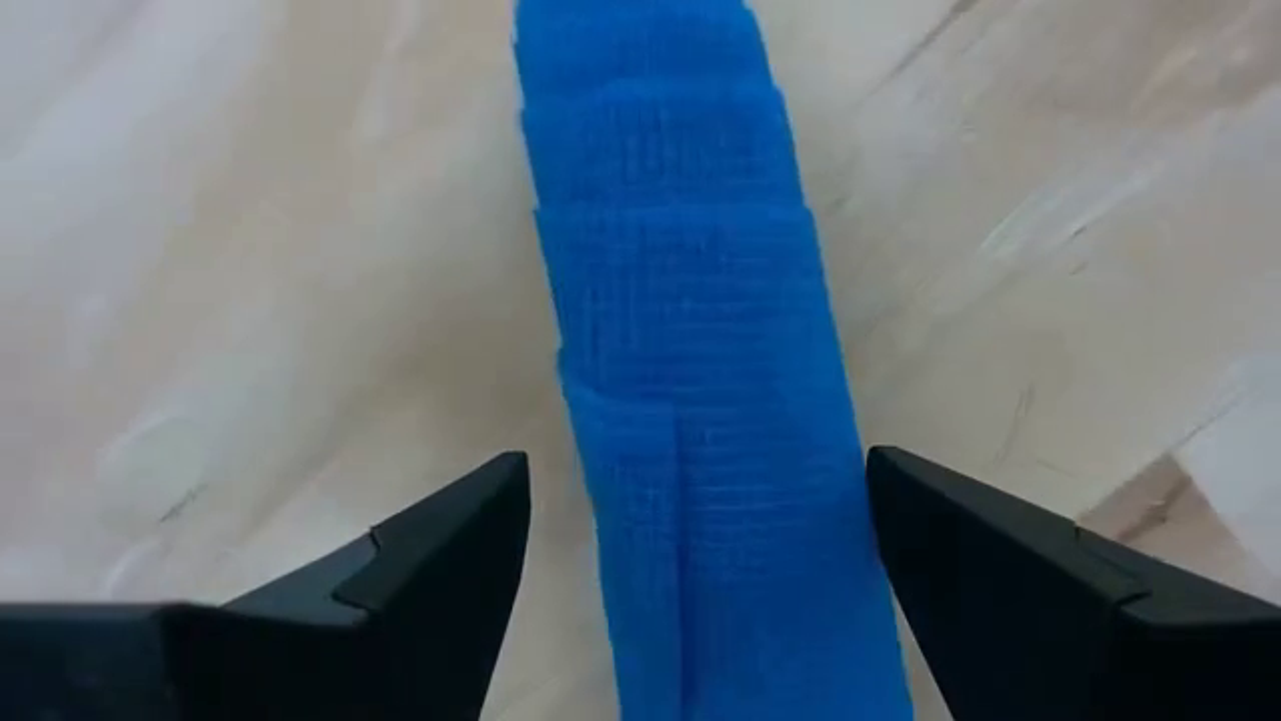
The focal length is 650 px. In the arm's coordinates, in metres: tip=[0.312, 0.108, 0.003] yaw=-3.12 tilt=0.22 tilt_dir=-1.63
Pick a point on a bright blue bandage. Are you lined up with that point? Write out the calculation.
Bright blue bandage: at (689, 343)
Spot straight below the gripper: (704, 479)
Gap right in the image ≈ -0.003 m
Gap up in the image ≈ 0.024 m
Image right, in the arm's axes = (cos(yaw), sin(yaw)) = (cos(-3.12), sin(-3.12)) = (-1.000, -0.022)
Image up, in the arm's axes = (-sin(yaw), cos(yaw)) = (0.022, -1.000)
Move = gap right × image right + gap up × image up = -0.003 × (-1.000, -0.022) + 0.024 × (0.022, -1.000) = (0.004, -0.024) m
Target = tip + move = (0.312, 0.108) + (0.004, -0.024) = (0.316, 0.084) m
Distance to move = √(0.004² + (-0.024)²) = 0.024 m
Lined up (within 0.02 m)? 0.024 ≥ 0.02, so no
